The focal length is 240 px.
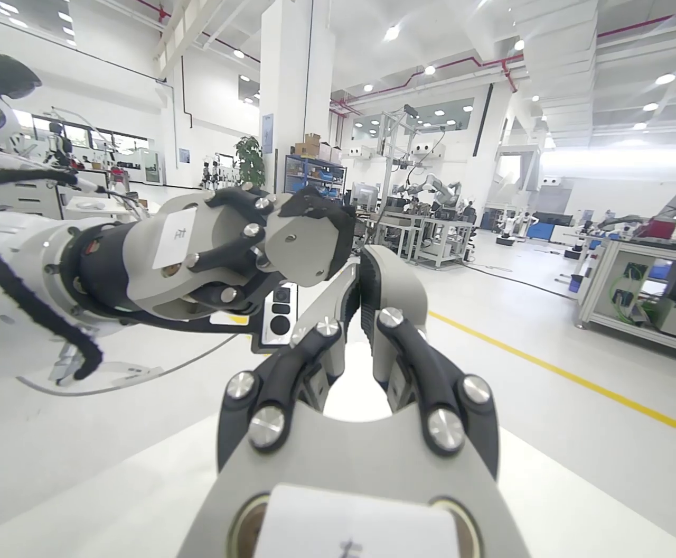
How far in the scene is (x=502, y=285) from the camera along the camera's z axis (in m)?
3.45

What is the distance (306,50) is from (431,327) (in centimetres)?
479.9

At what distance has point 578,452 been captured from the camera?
3.644 ft

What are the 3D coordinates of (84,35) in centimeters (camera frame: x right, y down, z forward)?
(-542.2, -445.6, 456.4)

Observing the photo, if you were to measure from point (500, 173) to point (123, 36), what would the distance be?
924.7 cm

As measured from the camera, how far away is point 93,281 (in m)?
0.13

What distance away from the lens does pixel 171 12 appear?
16.757 ft

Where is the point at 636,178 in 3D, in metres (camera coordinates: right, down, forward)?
(6.255, -1.842, 5.274)

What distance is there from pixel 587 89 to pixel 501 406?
6072 mm

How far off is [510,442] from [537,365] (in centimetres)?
178.3

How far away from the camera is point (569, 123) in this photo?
5.43 m

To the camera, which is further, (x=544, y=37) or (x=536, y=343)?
(x=544, y=37)

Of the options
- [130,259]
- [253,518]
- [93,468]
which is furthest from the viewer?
[93,468]

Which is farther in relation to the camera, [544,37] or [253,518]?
[544,37]

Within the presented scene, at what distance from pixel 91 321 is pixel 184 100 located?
310.18 inches

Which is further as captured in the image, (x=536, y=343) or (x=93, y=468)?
(x=536, y=343)

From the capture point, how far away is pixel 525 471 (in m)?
0.33

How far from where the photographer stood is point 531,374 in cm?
161.1

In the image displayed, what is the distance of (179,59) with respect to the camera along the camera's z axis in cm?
554.4

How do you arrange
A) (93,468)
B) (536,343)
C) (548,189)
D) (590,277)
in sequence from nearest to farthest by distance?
(93,468) < (536,343) < (590,277) < (548,189)

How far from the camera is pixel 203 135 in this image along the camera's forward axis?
5.87 m

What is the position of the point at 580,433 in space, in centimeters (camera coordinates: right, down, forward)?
(114.3, 88.8, 121.0)

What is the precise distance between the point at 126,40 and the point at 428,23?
6342 millimetres
